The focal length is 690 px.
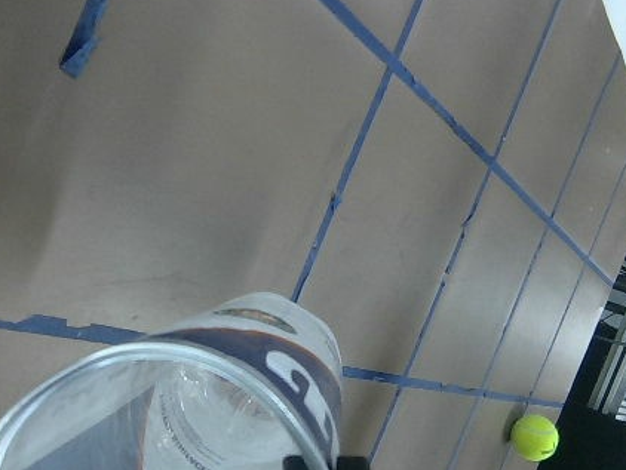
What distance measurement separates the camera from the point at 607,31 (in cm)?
84.2

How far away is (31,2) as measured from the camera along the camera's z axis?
28.9 cm

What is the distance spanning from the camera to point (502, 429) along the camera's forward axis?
103.0cm

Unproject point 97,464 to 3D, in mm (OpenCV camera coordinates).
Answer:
(-63, 67, 197)

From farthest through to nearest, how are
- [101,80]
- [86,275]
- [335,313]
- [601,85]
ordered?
[601,85]
[335,313]
[86,275]
[101,80]

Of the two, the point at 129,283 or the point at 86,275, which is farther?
the point at 129,283

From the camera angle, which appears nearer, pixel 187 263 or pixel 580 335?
pixel 187 263

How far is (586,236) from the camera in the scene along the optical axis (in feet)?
3.447

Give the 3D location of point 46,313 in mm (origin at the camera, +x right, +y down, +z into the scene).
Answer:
(-136, 40, 342)

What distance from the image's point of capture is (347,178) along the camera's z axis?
51.6 centimetres

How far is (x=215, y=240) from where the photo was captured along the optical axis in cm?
42.3

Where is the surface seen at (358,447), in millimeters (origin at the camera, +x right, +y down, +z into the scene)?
(44, 208, 673)

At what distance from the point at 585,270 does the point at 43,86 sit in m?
0.975

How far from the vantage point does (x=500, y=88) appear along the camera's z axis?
2.191 ft

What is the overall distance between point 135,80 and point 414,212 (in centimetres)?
32.8

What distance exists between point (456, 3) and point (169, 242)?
317 mm

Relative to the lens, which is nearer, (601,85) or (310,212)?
(310,212)

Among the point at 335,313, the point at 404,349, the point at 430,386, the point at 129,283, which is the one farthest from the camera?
the point at 430,386

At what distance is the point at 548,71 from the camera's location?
0.740 m

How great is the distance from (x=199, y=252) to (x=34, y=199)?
0.119 metres

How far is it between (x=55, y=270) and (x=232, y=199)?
12.3cm

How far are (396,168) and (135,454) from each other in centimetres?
39.3

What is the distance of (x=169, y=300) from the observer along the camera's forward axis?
409 mm
